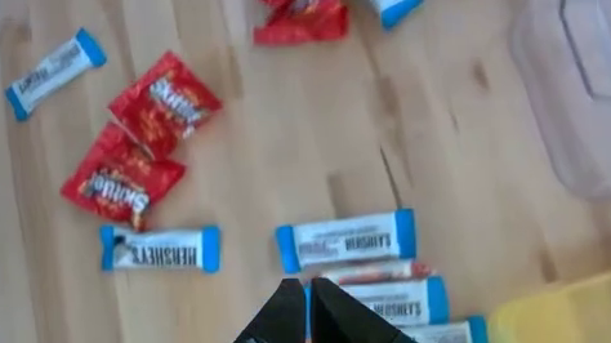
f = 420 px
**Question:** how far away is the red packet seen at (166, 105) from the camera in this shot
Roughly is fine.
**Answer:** 33 cm

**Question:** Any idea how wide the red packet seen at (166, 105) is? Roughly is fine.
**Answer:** 7 cm

